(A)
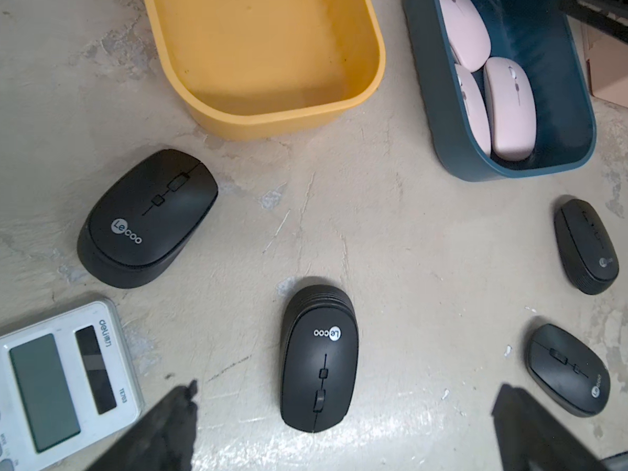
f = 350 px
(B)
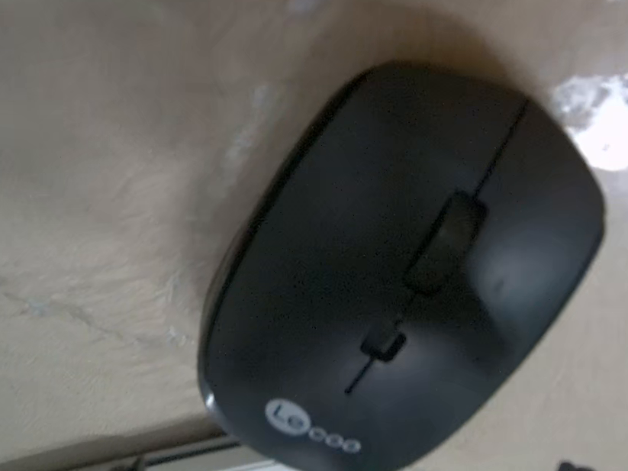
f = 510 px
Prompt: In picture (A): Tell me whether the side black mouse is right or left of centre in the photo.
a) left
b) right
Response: b

